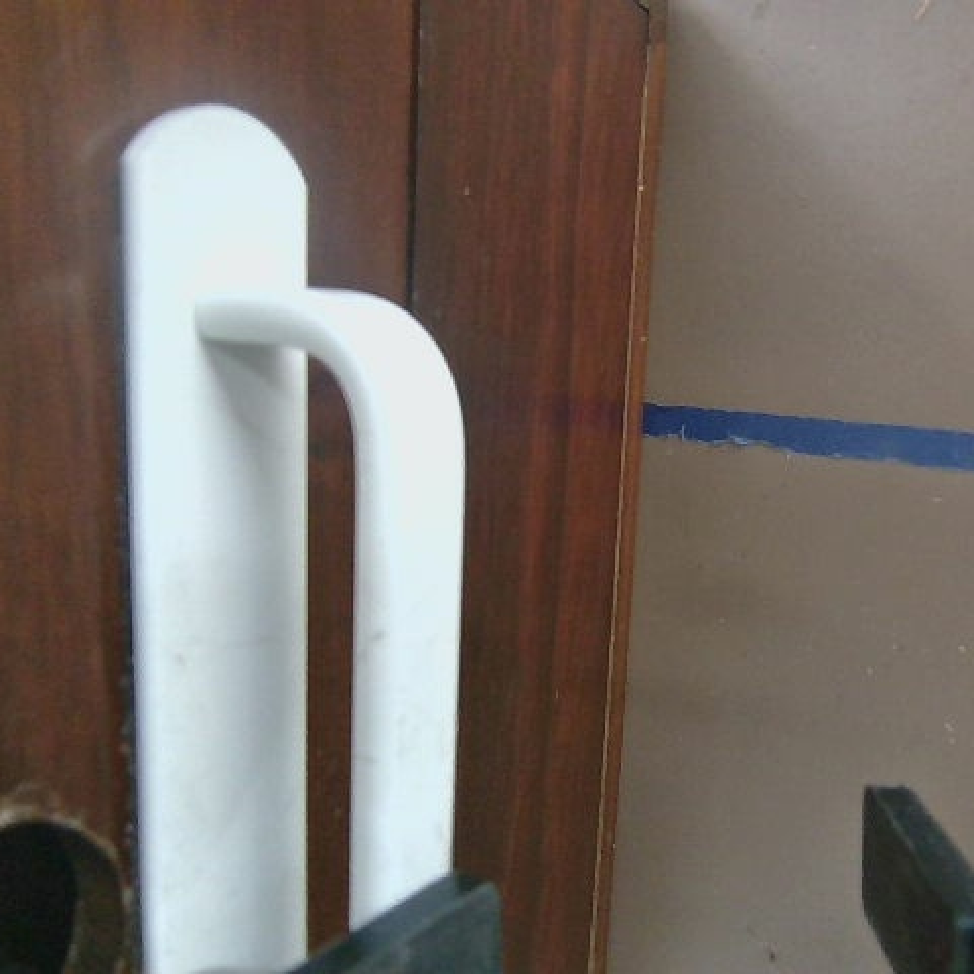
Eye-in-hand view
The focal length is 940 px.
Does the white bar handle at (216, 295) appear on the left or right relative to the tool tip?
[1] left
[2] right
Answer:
1
